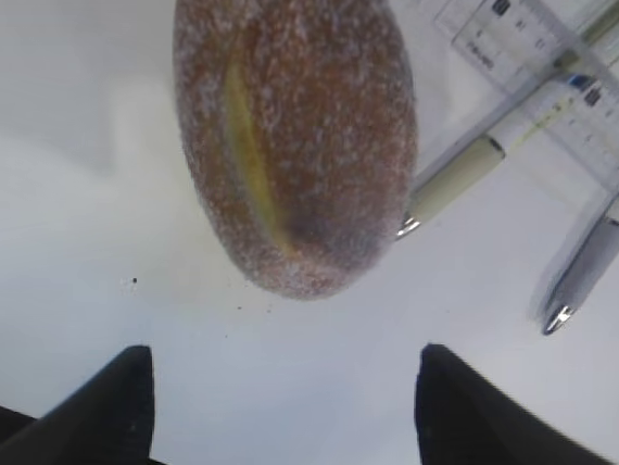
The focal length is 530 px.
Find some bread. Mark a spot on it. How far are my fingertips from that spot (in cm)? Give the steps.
Where the fingertips would meet: at (287, 384), depth ≈ 12.0 cm
Bread: at (293, 89), depth ≈ 12.0 cm
Ahead = object depth - fingertip depth = 12.0 - 12.0 = 0.0 cm
Right of the fingertips ≈ 0.1 cm
Down from the fingertips ≈ -6.6 cm
Distance = sqrt(ahead^2 + right^2 + down^2) = sqrt(0.0^2 + 0.1^2 + (-6.6)^2) = 6.6 cm
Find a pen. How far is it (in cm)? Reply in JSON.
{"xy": [603, 243], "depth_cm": 22.1}
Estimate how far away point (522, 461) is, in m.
0.074
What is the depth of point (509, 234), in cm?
21.8
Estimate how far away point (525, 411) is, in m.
0.087
